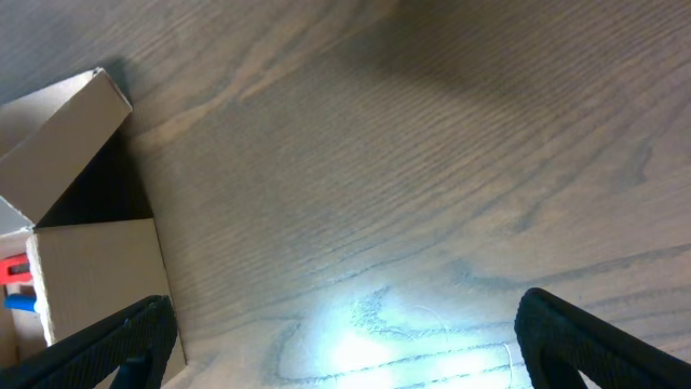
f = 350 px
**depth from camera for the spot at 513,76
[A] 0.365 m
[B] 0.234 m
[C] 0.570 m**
[B]

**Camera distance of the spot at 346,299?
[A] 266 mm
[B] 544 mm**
[A]

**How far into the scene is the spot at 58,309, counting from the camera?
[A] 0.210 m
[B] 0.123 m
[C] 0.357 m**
[A]

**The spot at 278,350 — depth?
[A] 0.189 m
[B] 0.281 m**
[B]

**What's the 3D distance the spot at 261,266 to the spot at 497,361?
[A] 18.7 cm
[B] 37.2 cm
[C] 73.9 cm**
[A]

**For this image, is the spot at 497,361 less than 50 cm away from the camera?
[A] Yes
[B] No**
[A]

